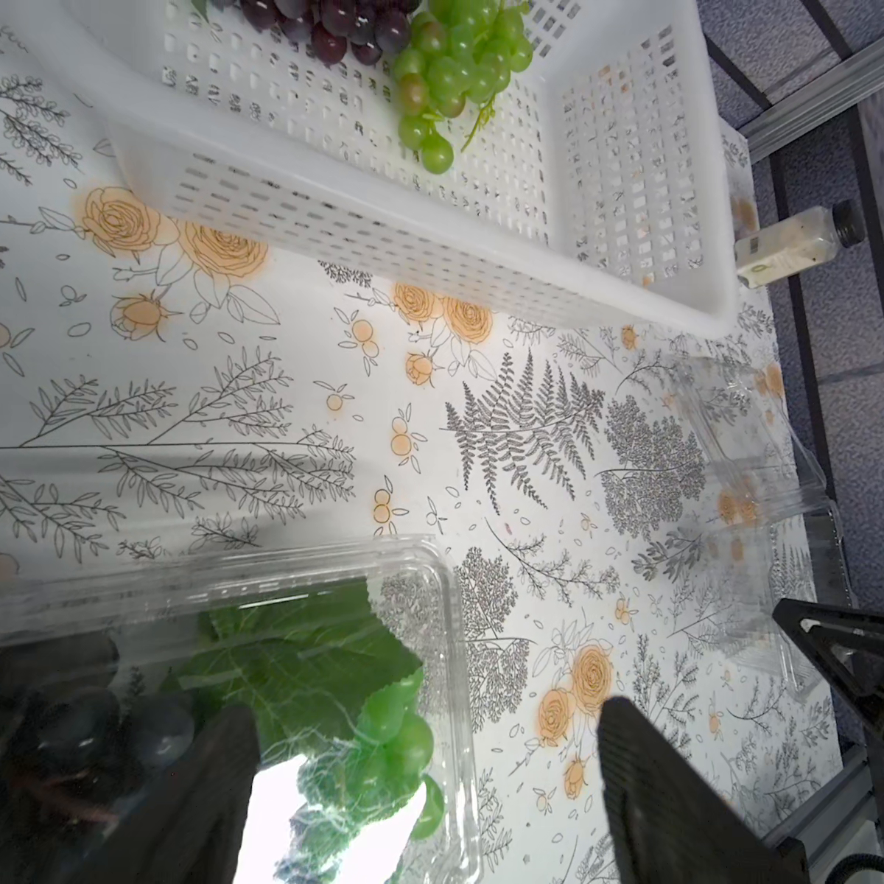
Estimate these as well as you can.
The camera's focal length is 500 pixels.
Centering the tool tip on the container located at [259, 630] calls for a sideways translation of 6 cm to the left.
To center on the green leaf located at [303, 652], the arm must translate left.
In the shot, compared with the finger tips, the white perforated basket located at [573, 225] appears higher.
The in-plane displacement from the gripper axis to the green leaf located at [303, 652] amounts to 4 cm to the left and 5 cm down.
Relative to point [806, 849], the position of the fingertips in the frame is higher.
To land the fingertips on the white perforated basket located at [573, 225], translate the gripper 11 cm to the right, 5 cm up and 33 cm forward.
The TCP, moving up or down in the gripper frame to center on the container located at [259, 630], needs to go 5 cm down.
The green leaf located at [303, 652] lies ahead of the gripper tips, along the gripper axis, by 6 cm.
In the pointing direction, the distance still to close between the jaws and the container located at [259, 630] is 7 cm.
